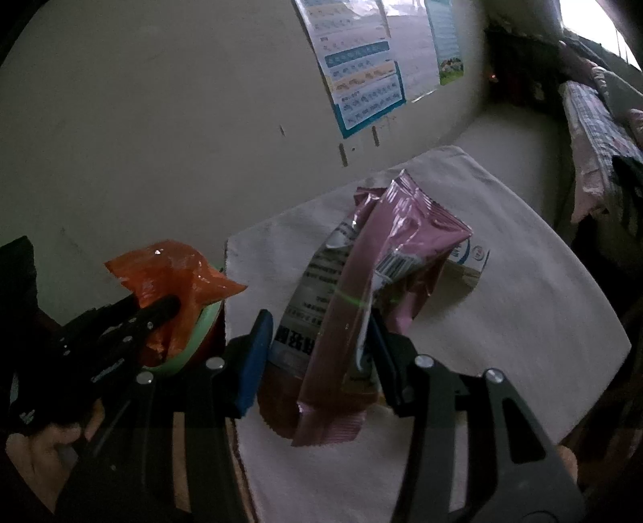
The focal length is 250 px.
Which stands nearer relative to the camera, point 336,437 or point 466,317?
point 336,437

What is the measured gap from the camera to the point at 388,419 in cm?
20.6

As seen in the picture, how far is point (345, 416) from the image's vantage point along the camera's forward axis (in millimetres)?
97

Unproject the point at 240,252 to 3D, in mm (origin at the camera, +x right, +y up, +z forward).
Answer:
(-148, 1, 447)

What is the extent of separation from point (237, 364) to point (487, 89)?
235.0cm

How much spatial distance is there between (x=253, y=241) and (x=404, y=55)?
94.5 centimetres

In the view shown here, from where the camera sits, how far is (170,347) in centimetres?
17.5

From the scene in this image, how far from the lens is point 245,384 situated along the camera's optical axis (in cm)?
7.2

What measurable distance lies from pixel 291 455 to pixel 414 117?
1.179m

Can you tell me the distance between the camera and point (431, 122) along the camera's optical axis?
1.022m

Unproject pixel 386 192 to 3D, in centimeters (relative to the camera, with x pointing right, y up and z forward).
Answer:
(3.5, 3.2, 12.5)

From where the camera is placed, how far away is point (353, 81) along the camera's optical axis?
65.5 centimetres

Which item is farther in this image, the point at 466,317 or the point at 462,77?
the point at 462,77

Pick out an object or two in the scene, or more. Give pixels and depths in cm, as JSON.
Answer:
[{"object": "orange wrapper", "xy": [173, 274], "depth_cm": 16.4}, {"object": "white cloth-covered table", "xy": [502, 302], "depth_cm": 23.7}, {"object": "pink snack bag", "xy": [362, 298], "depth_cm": 10.1}]

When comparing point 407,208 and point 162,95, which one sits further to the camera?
point 162,95

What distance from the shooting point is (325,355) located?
9.5cm

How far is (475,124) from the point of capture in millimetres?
1317

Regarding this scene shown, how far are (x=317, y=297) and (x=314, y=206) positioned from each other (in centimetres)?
37.1
